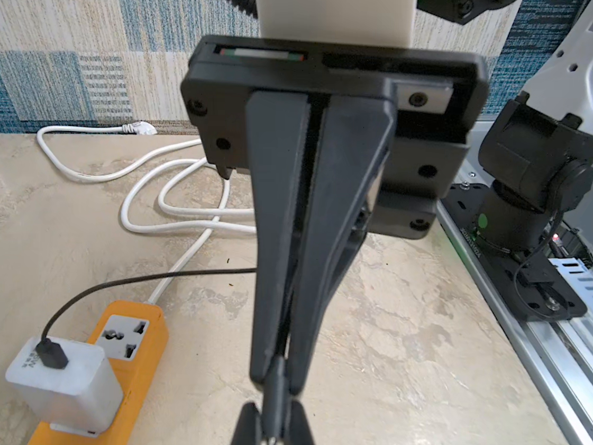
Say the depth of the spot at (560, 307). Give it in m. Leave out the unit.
0.357
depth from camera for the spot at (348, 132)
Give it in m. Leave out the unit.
0.101
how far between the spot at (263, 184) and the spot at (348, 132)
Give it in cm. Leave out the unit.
2.8
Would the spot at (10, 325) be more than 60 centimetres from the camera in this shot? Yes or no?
no
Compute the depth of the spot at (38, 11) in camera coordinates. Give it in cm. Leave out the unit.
49.1
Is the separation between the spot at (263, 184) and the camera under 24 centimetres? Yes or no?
yes
